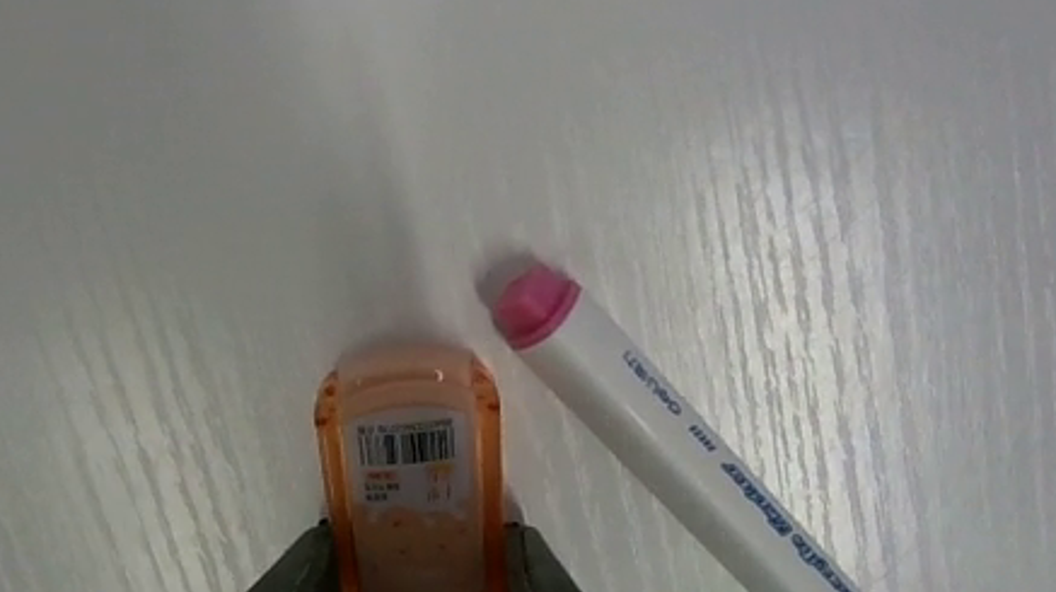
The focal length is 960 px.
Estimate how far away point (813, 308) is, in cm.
13.9
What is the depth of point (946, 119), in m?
0.13
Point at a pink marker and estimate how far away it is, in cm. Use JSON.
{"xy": [547, 320], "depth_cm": 13.1}
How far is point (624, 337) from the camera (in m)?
0.14
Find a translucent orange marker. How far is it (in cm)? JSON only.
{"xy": [409, 421], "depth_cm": 12.8}
